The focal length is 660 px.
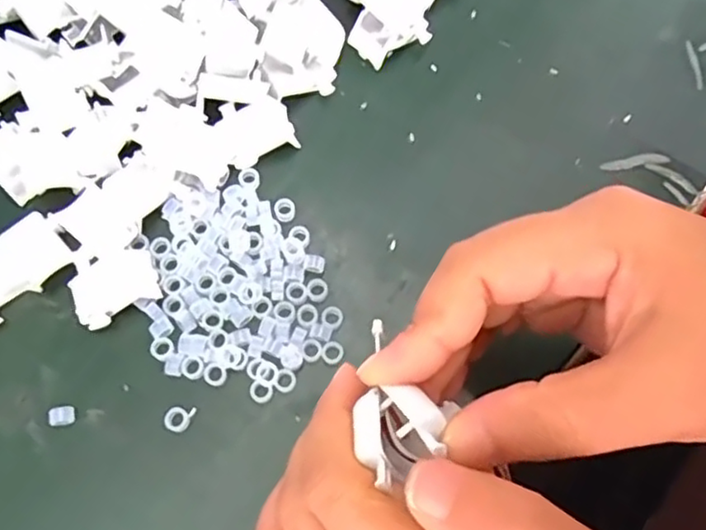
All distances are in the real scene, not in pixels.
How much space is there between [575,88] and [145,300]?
0.21 metres

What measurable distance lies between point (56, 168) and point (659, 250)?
0.773 feet

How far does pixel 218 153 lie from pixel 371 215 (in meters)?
0.07

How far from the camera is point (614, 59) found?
0.32m

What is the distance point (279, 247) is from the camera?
0.898ft

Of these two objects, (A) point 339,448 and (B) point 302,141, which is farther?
(B) point 302,141

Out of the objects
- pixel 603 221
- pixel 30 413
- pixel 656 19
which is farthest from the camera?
pixel 656 19

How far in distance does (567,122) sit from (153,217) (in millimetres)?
190

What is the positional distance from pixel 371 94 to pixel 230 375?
14.1cm

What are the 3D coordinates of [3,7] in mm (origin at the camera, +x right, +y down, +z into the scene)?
(-154, -113, 291)

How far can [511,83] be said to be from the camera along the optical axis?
12.17 inches

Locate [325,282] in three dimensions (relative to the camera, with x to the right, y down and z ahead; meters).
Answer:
(-0.011, 0.007, 0.274)

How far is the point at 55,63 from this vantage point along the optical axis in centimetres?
28.7

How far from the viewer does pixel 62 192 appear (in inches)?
11.00

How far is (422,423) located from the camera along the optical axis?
6.94 inches

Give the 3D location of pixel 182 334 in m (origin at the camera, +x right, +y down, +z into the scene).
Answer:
(-0.068, 0.028, 0.263)

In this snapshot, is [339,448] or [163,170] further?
[163,170]

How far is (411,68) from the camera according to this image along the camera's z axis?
0.31 m

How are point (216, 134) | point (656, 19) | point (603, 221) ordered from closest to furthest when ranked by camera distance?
point (603, 221)
point (216, 134)
point (656, 19)

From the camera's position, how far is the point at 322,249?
0.28 m

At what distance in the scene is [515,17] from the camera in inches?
12.65

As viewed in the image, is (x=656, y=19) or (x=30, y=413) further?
(x=656, y=19)

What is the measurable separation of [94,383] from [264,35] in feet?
0.54
